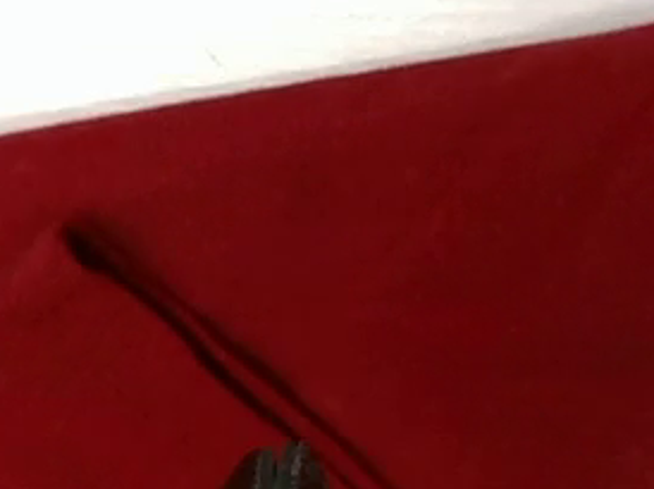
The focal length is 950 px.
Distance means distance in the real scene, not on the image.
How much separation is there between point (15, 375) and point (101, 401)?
2.2cm

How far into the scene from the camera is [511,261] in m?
0.175

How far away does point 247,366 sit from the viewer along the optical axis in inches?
7.83

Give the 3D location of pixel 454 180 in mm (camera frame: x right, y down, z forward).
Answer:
(23, -11, 174)

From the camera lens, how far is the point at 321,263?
0.187m

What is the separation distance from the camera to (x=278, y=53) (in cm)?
18.8

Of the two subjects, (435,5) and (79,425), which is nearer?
(435,5)

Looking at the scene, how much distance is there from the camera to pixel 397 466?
193mm

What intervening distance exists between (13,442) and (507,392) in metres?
0.115

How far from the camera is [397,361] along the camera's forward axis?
18.7 centimetres

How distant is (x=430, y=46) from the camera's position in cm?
17.9

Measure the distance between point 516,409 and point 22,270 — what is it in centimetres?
10.8

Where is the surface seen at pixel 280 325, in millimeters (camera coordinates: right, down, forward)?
(-10, 17, 194)

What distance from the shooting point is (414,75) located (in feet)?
0.574

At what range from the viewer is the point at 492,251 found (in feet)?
0.576

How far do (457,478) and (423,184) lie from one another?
0.198 feet

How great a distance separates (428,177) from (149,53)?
6.4cm

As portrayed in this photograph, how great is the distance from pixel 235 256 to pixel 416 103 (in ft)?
0.159

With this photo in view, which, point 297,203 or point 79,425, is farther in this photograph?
point 79,425

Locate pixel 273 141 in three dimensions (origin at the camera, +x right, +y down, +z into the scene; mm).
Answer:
(-10, -19, 184)
